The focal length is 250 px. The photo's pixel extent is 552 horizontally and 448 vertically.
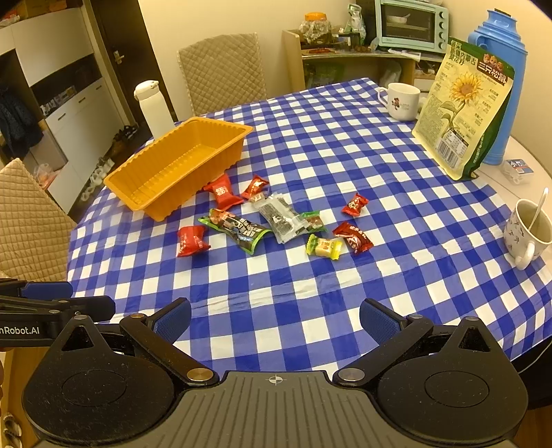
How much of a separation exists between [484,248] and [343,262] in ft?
0.752

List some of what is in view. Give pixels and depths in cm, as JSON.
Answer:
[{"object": "small wrapped snacks", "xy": [276, 221], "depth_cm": 36.4}]

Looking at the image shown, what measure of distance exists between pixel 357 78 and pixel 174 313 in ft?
5.514

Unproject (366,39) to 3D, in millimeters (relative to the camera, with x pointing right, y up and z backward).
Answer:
(479, 1047, -993)

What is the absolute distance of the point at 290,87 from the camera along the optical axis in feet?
4.408

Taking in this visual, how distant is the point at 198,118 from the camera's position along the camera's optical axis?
55.2 centimetres

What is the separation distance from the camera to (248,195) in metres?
0.427

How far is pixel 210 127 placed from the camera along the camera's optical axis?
0.532 metres

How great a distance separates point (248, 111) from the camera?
0.672m

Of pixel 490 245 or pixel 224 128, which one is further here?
pixel 224 128

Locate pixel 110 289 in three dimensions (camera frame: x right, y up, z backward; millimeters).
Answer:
(-267, -84, -352)

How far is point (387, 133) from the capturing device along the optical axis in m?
0.508

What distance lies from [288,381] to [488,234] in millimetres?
420

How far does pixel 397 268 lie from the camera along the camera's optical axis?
0.300m

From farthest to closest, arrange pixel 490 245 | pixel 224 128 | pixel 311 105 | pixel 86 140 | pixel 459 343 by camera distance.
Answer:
pixel 86 140 > pixel 311 105 > pixel 224 128 > pixel 490 245 > pixel 459 343

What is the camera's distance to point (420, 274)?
0.291 metres

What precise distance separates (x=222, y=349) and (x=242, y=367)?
1.30 inches

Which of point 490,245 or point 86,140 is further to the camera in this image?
point 86,140
